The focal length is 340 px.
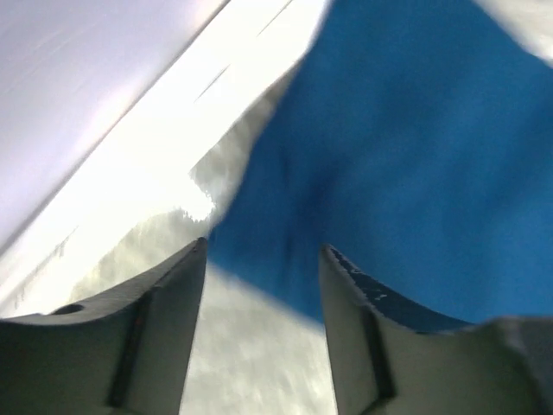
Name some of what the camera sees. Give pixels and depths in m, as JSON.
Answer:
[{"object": "blurred t-shirt", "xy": [415, 147], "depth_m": 0.202}]

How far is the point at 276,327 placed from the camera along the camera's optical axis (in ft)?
0.802

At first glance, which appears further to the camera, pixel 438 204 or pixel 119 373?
pixel 438 204

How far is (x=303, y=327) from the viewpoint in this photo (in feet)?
0.802

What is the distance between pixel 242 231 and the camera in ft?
0.720

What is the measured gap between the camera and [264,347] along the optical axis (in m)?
0.250

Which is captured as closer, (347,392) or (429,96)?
(347,392)

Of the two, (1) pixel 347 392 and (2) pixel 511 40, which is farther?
(2) pixel 511 40

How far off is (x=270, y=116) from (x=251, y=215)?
62mm

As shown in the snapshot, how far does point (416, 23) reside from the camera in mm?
180

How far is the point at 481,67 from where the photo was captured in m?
0.187

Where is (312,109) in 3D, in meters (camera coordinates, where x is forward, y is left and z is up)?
(0.195, -0.021, 0.058)

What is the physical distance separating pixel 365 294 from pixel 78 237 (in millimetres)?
204

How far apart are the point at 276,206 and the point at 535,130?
0.518ft

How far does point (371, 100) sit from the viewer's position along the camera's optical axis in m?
0.193

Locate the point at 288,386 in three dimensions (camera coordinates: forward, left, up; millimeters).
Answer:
(262, -10, -138)

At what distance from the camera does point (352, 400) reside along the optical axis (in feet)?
0.284

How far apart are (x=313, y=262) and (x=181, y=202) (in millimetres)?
95
